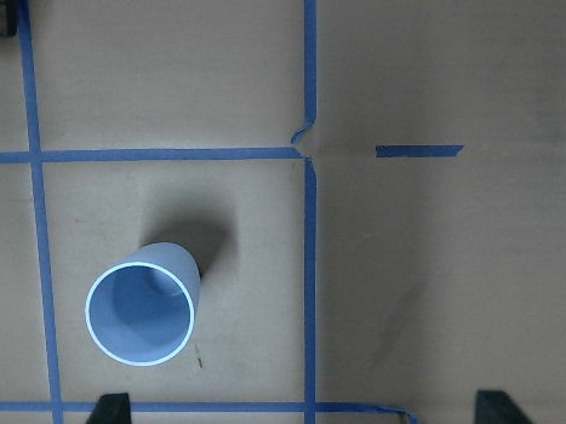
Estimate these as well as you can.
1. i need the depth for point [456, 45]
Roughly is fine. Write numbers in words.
forty-six centimetres
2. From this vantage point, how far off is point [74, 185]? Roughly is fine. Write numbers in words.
forty-nine centimetres
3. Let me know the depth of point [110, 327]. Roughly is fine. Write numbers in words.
forty-three centimetres
